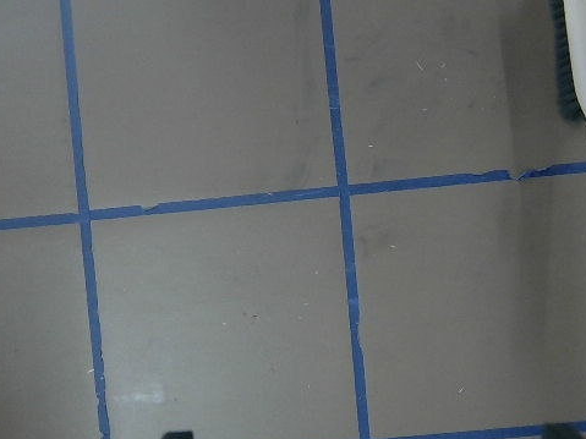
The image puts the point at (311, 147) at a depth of 52.7 centimeters.
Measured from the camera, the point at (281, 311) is 52.7 centimeters away.
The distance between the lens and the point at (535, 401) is 50.9 centimeters.
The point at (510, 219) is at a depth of 51.2 centimeters.
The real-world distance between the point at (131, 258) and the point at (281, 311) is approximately 14.9 centimeters.
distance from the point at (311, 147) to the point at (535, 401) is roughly 31.3 centimeters
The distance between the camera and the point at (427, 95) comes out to 51.9 centimeters.
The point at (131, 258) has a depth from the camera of 53.9 centimeters.
